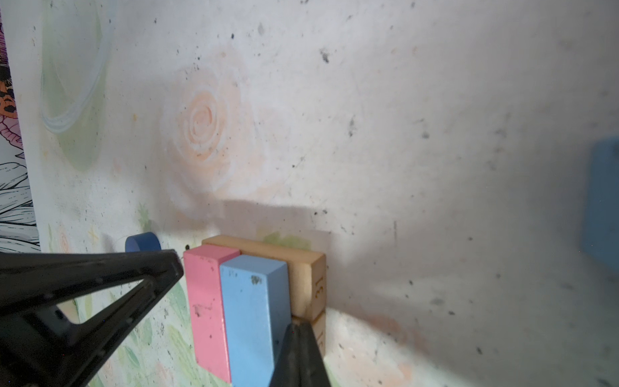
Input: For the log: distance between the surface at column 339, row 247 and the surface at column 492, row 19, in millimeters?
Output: 87
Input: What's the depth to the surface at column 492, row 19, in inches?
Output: 2.9
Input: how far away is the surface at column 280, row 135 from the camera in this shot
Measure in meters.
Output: 0.112
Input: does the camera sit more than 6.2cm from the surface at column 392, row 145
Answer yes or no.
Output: yes
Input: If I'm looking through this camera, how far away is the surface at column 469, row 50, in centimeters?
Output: 7.5
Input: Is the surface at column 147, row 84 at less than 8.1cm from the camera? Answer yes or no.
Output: no
